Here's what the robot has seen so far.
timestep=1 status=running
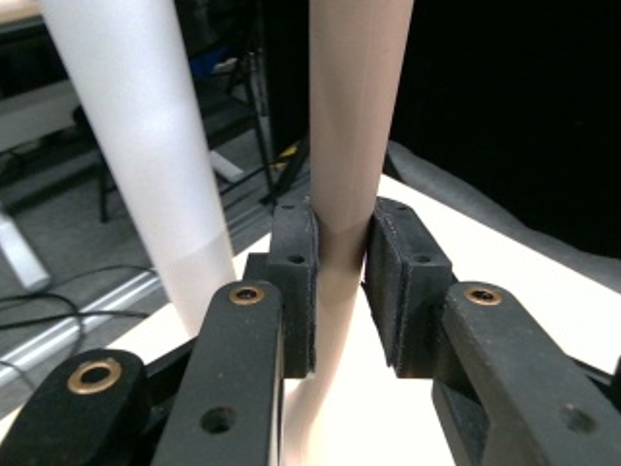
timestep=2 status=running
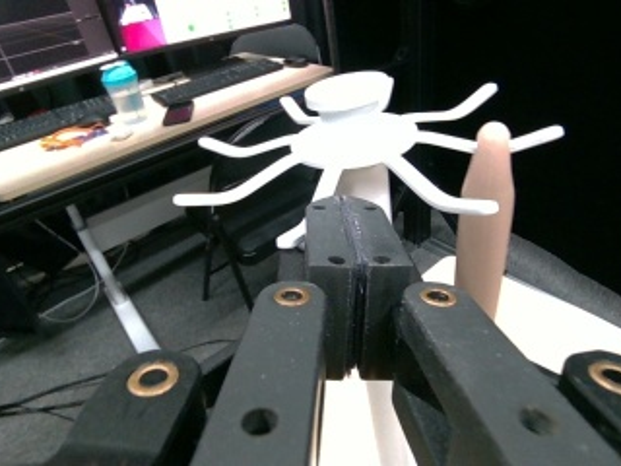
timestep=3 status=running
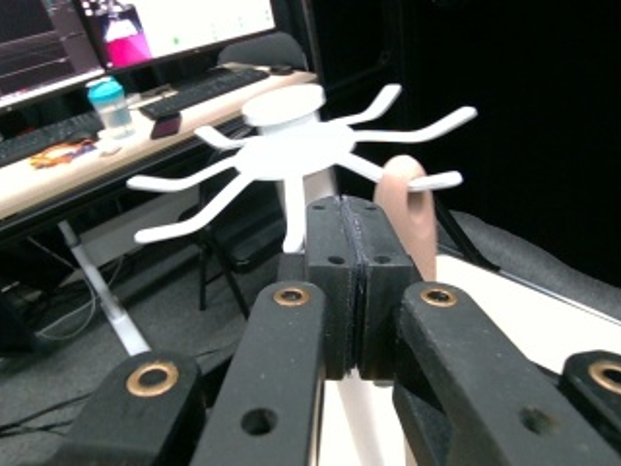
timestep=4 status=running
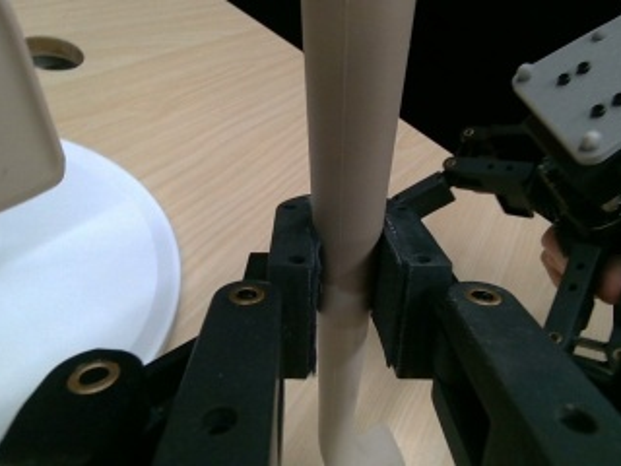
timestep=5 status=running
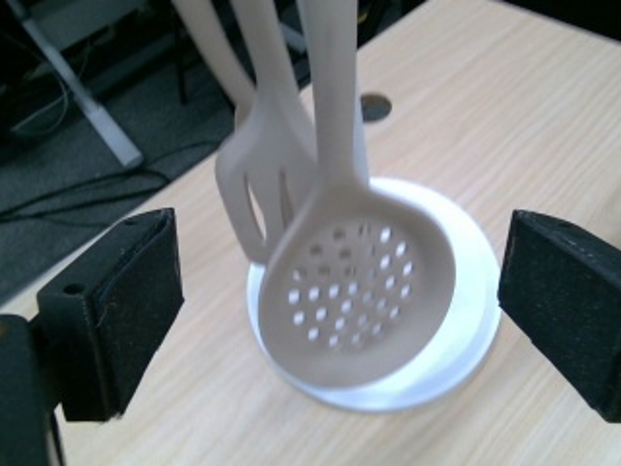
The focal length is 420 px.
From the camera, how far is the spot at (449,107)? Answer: 459 mm
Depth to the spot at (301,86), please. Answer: 1493 mm
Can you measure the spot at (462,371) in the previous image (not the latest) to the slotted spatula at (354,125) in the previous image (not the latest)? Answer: 46 mm
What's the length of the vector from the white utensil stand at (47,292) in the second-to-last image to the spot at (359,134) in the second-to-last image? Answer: 204 mm
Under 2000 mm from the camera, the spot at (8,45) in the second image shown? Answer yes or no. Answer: yes
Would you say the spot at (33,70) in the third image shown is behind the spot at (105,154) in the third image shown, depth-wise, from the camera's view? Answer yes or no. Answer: yes
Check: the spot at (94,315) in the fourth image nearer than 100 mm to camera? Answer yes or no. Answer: no
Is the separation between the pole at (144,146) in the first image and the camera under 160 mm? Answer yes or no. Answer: yes
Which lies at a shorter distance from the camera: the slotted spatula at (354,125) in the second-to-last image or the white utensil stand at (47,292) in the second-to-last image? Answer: the slotted spatula
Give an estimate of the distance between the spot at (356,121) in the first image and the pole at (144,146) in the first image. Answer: 39 mm
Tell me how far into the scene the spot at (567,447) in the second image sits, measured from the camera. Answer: 46 mm
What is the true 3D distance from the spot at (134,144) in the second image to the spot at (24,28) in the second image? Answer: 569 mm
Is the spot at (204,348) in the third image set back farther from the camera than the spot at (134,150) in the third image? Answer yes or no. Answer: yes
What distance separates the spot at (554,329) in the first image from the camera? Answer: 440 mm
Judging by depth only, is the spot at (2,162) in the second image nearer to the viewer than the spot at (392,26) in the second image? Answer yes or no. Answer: yes
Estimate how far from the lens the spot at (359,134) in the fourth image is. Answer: 72 mm
